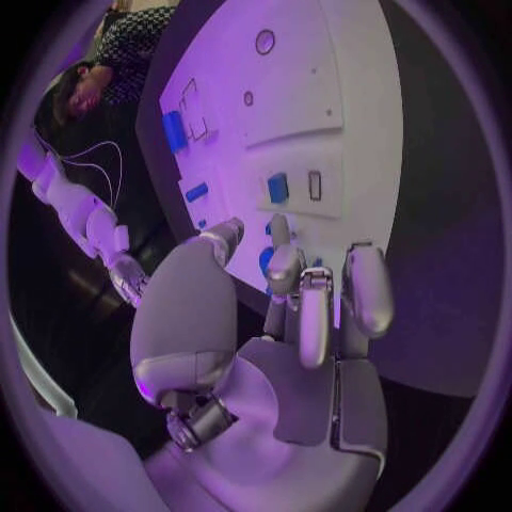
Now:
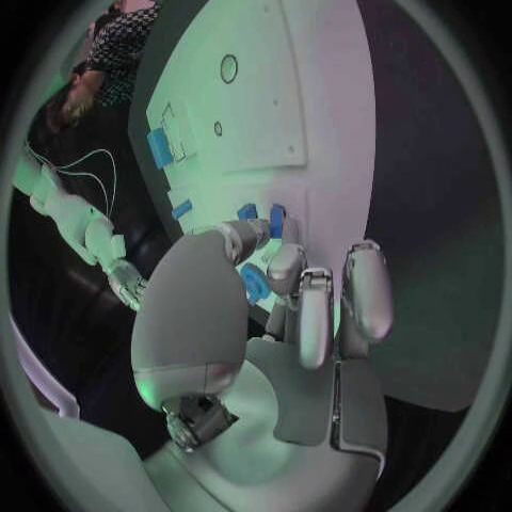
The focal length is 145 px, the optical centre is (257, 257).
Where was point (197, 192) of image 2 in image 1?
[216, 171]
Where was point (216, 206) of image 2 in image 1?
[237, 184]
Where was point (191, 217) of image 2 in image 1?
[206, 200]
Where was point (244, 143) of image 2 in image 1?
[279, 109]
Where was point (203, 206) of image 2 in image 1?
[220, 186]
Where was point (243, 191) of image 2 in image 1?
[273, 161]
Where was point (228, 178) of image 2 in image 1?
[255, 150]
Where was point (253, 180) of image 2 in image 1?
[284, 148]
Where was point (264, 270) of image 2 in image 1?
hidden
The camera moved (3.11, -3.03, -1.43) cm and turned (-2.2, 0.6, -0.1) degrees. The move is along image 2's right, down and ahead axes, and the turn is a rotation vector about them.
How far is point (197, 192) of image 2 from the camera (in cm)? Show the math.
Same point in image 1: (216, 171)
Lens distortion: too large to triangulate
Depth by eye ≈ 21.9 cm
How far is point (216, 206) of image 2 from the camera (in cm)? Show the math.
Same point in image 1: (237, 184)
Lens distortion: too large to triangulate
Depth by eye ≈ 20.6 cm
